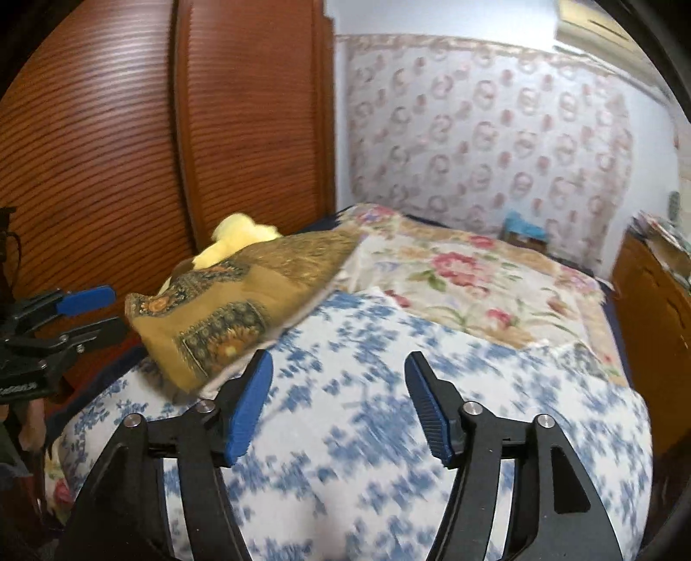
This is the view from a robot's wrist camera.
> At what distance from the camera does the spot at pixel x=397, y=132 appear, in m?
About 1.76 metres.
> The spot at pixel x=341, y=164: how much farther than the spot at pixel x=498, y=196, in m?
About 0.53 metres.
> How far is the blue-flowered bedspread near x=389, y=388 from where the picture was taken, in m? (Use "absent" if it's out of view.)
About 0.26 metres.
